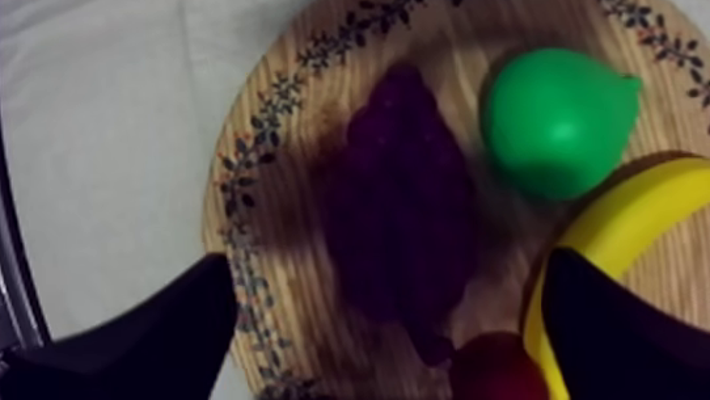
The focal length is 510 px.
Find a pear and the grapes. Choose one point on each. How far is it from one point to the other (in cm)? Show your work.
Pear: pixel (558, 123), depth ~ 19.3 cm
Grapes: pixel (400, 196), depth ~ 20.0 cm
Offset across the image ~ 6.8 cm
Depth offset = 20.0 - 19.3 = 0.7 cm
Straight-line distance = sqrt(offset across the image**2 + depth offset**2) = sqrt(6.8**2 + 0.7**2) = 6.8 cm
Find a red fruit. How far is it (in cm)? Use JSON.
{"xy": [497, 366], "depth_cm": 21.3}
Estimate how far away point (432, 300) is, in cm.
20.4
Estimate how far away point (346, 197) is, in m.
0.20
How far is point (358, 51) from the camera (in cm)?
23.9
